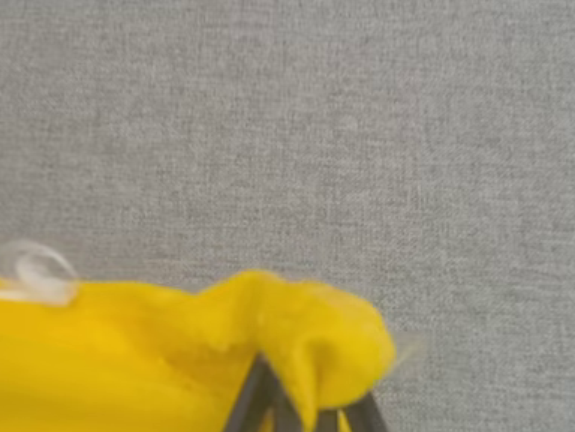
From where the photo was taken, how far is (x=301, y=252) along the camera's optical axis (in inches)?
7.68

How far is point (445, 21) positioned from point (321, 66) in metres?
0.041

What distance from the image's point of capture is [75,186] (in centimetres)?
20.4

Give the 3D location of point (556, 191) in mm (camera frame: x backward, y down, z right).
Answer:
(-205, -6, 73)

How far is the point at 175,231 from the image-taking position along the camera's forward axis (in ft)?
0.647

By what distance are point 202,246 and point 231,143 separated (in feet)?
0.106

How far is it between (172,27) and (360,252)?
0.091 meters

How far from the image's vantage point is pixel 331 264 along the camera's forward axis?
0.194 m

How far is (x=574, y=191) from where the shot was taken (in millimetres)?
206

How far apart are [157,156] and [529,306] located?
0.351ft

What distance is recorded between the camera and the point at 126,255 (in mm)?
194

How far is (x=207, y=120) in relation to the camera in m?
0.213

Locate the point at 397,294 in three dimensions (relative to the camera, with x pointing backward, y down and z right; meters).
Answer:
(-0.191, 0.021, 0.029)

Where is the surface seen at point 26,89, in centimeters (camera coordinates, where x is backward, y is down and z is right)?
(-21.8, -3.6, -7.5)

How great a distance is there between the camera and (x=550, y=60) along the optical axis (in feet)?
0.736

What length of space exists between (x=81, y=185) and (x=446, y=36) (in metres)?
0.115

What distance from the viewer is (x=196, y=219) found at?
0.653ft
